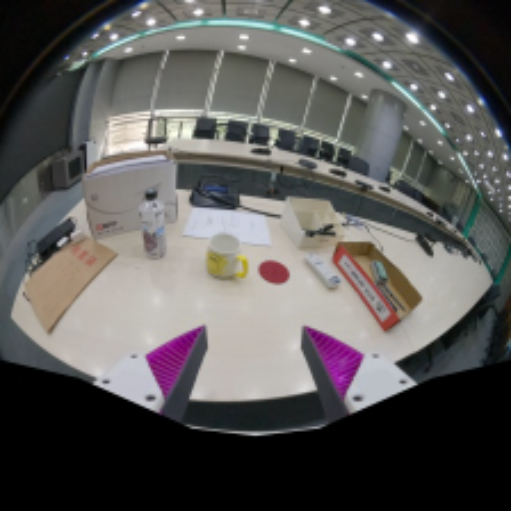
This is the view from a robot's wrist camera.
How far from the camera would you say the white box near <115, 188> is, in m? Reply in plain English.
From the viewpoint of this photo, the white box near <115, 188> is 0.448 m away.
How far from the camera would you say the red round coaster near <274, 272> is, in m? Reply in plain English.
From the viewpoint of this photo, the red round coaster near <274, 272> is 0.567 m away.
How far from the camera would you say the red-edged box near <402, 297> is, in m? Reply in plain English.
From the viewpoint of this photo, the red-edged box near <402, 297> is 0.587 m away.
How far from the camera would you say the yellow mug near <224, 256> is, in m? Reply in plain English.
From the viewpoint of this photo, the yellow mug near <224, 256> is 0.457 m away.
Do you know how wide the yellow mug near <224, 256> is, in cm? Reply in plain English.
Edge to edge, the yellow mug near <224, 256> spans 8.7 cm.
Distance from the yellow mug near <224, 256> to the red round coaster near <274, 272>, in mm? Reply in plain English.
Taking depth into account, the red round coaster near <274, 272> and the yellow mug near <224, 256> are 174 mm apart.
